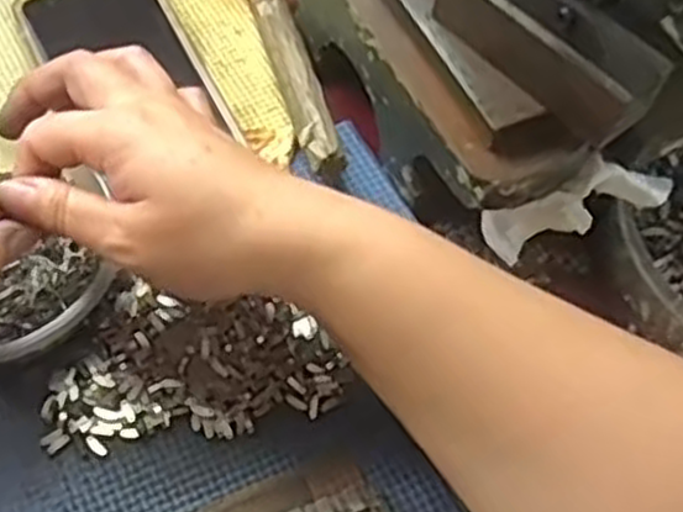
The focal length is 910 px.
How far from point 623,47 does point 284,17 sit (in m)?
0.182

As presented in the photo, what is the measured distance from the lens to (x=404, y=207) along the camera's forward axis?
43.8cm

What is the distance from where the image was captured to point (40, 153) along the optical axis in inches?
12.93

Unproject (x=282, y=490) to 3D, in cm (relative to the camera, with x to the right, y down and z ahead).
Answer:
(-2.4, 9.2, 35.5)

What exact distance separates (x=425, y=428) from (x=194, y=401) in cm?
9.7

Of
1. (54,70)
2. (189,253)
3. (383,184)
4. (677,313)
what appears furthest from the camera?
(383,184)

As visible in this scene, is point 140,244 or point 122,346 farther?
point 122,346

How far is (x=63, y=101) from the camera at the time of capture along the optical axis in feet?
1.164

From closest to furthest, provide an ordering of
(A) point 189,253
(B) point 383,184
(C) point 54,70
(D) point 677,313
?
(A) point 189,253 → (C) point 54,70 → (D) point 677,313 → (B) point 383,184

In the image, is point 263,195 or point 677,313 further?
point 677,313

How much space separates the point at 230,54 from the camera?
473 millimetres

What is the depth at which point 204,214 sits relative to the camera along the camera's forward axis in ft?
0.992

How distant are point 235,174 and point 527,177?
12.2 cm

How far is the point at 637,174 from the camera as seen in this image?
1.287ft

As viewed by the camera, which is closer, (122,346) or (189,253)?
(189,253)

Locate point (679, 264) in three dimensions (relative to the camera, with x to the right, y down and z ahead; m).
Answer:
(0.142, 0.004, 0.406)

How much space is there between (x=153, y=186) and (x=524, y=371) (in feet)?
0.457

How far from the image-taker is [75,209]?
31.7 cm

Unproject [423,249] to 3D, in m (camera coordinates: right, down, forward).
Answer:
(0.027, -0.002, 0.317)

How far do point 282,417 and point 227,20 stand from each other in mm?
228

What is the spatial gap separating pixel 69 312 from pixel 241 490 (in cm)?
10.0

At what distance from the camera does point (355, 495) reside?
350mm

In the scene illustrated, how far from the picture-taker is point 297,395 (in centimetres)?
37.5
